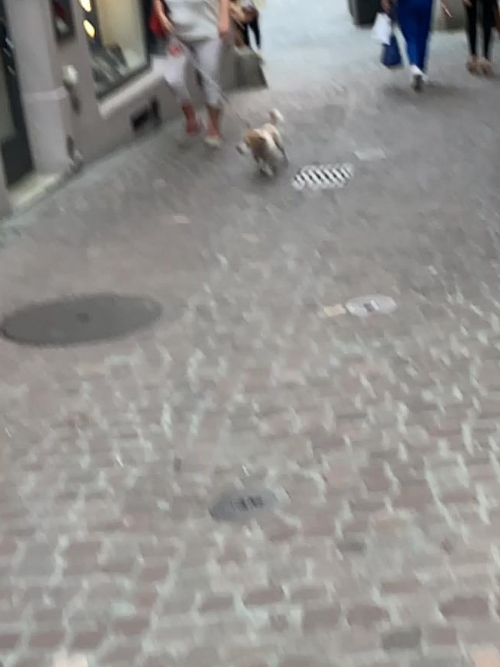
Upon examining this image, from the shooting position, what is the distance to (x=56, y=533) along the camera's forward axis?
10.9ft

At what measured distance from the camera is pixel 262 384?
421cm

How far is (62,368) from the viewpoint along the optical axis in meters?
4.62

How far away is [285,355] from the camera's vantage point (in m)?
4.46

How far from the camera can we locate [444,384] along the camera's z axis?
398cm

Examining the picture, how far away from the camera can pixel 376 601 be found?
2.78 meters

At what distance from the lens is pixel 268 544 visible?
3.12 meters
